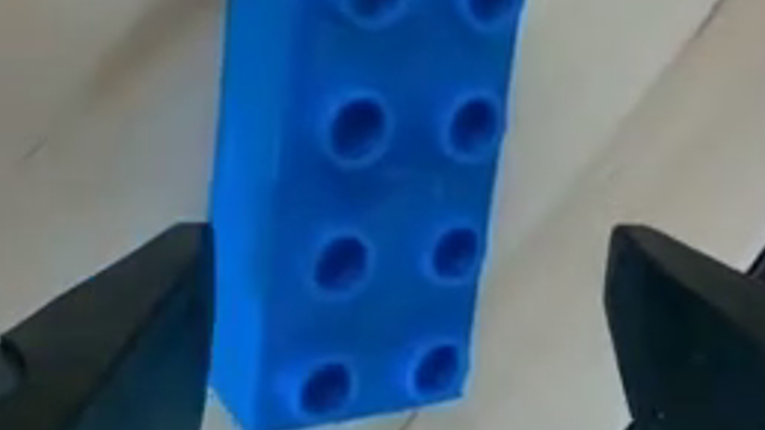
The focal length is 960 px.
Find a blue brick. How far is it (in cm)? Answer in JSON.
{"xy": [369, 167], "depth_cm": 10.9}
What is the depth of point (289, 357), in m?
0.110
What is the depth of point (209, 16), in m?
0.116
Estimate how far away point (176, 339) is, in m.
0.087
